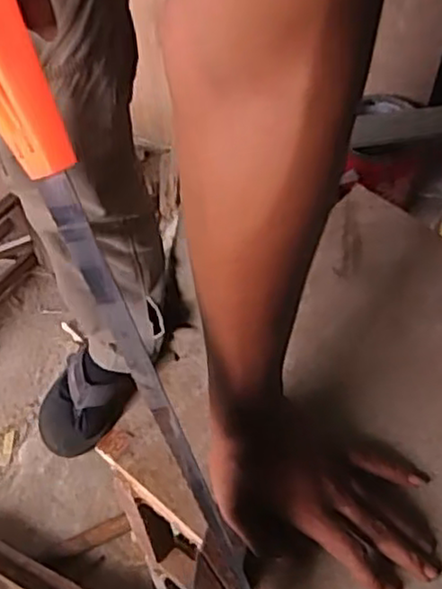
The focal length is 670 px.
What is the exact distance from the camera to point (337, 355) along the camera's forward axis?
1.791 feet

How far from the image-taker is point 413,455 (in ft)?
1.628

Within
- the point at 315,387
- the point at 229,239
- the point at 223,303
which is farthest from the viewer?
the point at 315,387

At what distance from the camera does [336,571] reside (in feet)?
1.467

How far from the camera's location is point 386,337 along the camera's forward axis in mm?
554

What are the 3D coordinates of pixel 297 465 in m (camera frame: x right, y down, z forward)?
(0.052, 0.116, 0.444)

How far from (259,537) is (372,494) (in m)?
0.089

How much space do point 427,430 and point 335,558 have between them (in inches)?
5.05

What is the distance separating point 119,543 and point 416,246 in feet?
1.808

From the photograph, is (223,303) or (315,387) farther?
(315,387)

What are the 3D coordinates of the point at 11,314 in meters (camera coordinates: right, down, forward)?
(-0.356, 0.038, 1.147)

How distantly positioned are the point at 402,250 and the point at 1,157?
14.42 inches

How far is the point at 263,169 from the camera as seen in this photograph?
0.273m

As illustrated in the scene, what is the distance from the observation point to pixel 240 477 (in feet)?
1.441

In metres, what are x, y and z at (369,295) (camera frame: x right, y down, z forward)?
(0.123, 0.004, 0.576)

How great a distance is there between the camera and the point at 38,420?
1.013m

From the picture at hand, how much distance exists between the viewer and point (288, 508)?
43.3 centimetres

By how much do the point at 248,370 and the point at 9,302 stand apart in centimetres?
86.1

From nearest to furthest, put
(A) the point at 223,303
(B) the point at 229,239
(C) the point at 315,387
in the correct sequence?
(B) the point at 229,239 < (A) the point at 223,303 < (C) the point at 315,387

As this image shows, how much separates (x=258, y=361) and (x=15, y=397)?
755mm

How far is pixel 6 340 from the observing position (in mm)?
1118
